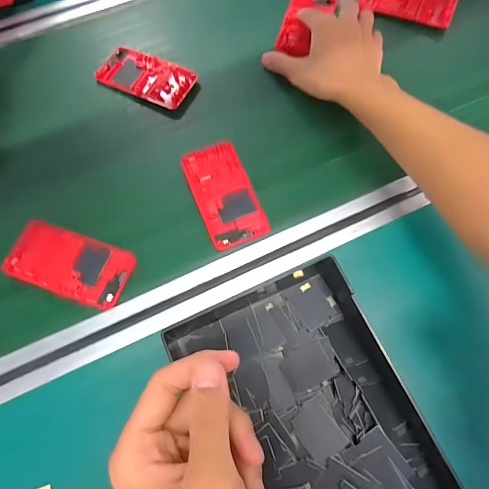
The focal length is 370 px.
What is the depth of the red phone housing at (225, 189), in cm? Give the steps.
Edges: (204, 147), (245, 243)
Actual span ~ 11.3 cm
Span in pixels = sqrt((245 - 204)**2 + (243 - 147)**2) = 104 px
Distance from the camera = focal length * actual span / span in pixels = 370 * 11.3 / 104 = 40.2 cm
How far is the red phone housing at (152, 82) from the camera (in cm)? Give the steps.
Edges: (104, 62), (188, 94)
Actual span ~ 11.3 cm
Span in pixels = sqrt((188 - 104)**2 + (94 - 62)**2) = 90 px
Distance from the camera = focal length * actual span / span in pixels = 370 * 11.3 / 90 = 46.5 cm
